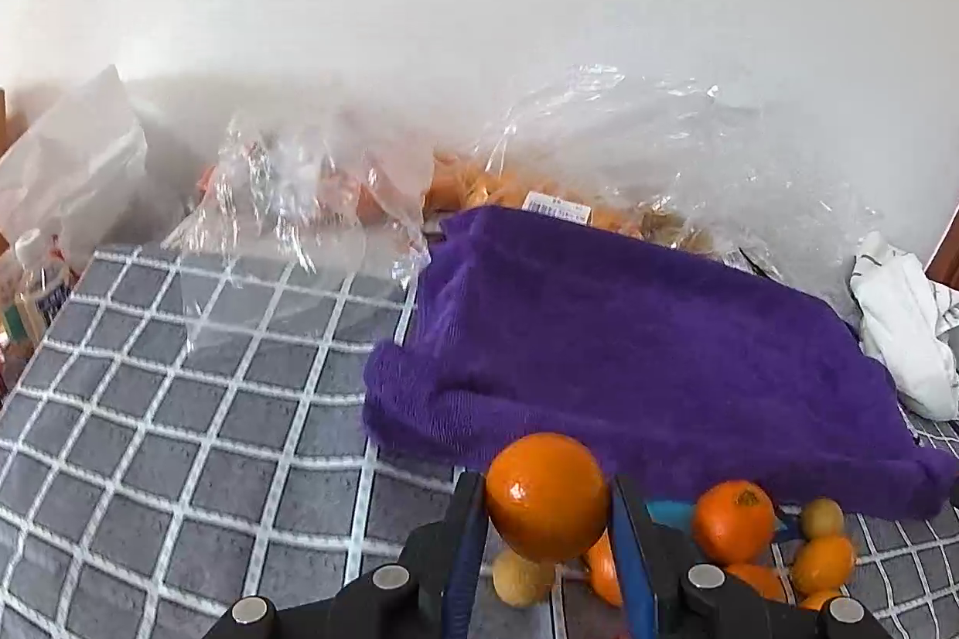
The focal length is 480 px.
How wide does the orange seen at 547,500 measure?
0.029 metres
Find the depth of the orange seen at 547,500.
0.104 metres
If you stretched a string from the purple towel seen at 693,371 straight to the orange seen at 547,500, how long would it be?
0.234 metres
